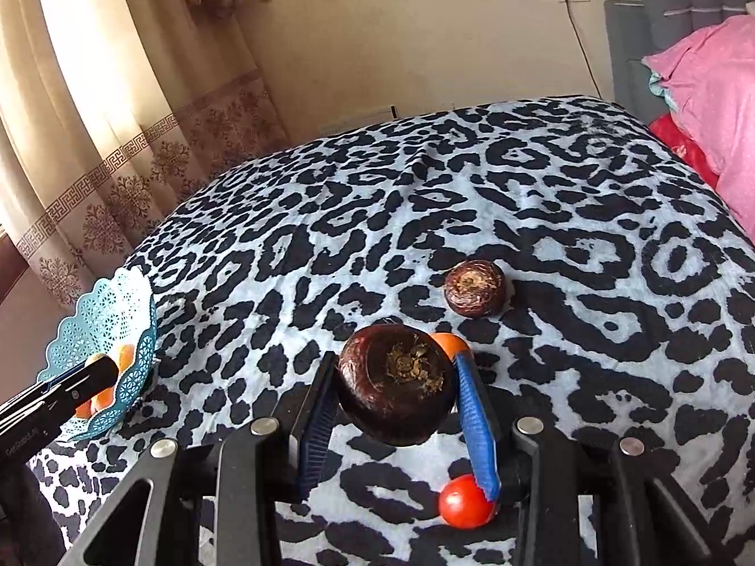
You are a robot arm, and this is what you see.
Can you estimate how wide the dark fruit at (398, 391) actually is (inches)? For the dark fruit at (398, 391), the width is 1.6 inches.
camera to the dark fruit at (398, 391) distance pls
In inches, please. The depth of the dark fruit at (398, 391) is 4.1 inches.
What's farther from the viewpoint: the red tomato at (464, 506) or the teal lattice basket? Of the red tomato at (464, 506) and the teal lattice basket, the one with the larger depth is the teal lattice basket.
